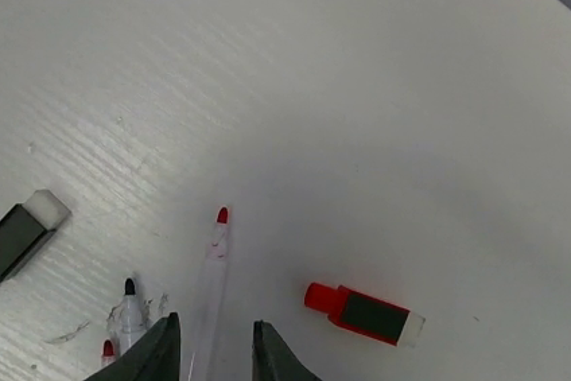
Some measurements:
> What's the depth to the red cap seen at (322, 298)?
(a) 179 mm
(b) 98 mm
a
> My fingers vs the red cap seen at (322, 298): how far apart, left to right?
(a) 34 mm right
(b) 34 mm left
a
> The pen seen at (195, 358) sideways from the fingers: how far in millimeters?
9 mm left
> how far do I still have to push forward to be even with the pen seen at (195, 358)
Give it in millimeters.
11 mm
